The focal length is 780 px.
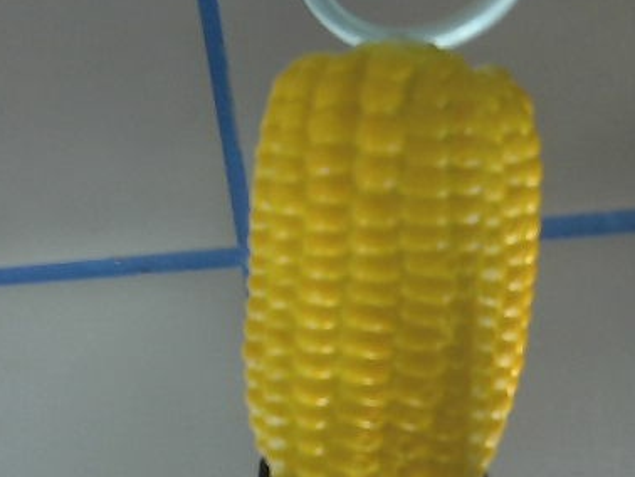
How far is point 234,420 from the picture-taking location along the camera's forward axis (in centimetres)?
38.1

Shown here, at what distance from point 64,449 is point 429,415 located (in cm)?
32.7

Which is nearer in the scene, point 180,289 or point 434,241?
point 434,241

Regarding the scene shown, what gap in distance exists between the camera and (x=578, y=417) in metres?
0.336

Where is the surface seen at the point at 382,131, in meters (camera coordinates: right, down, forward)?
(0.010, -0.017, 0.125)

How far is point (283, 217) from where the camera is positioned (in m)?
0.133

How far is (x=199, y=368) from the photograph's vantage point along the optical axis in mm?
380

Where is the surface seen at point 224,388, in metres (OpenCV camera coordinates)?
(-0.045, 0.073, 0.378)

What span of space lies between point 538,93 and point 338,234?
212mm

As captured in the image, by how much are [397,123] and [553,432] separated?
0.254 metres

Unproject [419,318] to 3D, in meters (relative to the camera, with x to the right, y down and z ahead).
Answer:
(0.017, 0.013, 0.129)

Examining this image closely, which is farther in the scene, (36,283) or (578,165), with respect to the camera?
(36,283)

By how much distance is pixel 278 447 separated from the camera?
138 mm

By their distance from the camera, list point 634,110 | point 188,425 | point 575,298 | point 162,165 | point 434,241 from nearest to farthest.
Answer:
point 434,241 < point 634,110 < point 575,298 < point 162,165 < point 188,425

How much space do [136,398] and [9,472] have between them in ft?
0.311

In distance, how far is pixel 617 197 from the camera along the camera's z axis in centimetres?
31.4

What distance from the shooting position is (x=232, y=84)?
34.6 cm

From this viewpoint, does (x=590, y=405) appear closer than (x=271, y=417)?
No

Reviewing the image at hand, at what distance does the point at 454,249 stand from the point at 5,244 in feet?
1.054

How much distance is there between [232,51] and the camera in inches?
13.52

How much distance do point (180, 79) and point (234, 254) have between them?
84 millimetres

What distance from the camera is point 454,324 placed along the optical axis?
131 millimetres

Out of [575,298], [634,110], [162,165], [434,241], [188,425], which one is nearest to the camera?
[434,241]
